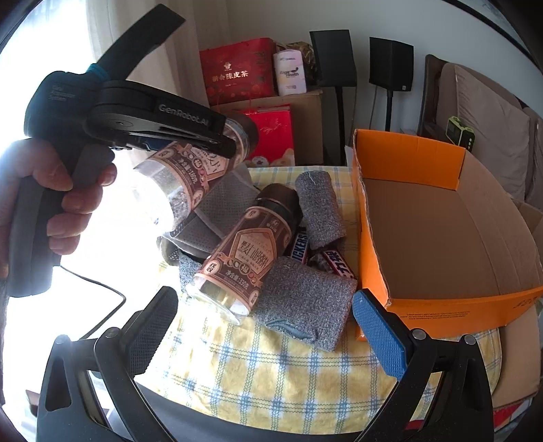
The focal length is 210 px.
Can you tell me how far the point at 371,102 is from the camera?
78.8 cm

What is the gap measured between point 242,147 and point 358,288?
19.0cm

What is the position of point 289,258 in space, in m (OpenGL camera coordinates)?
(0.018, -0.037, -0.208)

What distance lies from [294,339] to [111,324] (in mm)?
247

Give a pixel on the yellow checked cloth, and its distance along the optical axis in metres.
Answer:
(271, 376), 0.155 metres

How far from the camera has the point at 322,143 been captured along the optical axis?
26.97 inches

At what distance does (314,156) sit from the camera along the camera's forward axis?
0.724 meters

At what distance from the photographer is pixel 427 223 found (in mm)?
258

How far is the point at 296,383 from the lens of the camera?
147mm

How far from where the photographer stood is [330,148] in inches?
38.60

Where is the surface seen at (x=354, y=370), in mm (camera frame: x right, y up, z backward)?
(78, -135, -147)

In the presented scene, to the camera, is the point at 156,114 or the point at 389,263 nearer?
the point at 156,114

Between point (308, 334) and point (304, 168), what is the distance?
0.307 m

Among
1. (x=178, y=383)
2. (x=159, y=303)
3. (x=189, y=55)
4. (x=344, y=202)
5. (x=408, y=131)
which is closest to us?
(x=159, y=303)

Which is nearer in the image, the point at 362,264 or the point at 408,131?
the point at 362,264

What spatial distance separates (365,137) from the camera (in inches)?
11.99

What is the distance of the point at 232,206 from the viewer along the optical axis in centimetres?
26.2

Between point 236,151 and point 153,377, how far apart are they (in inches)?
10.10
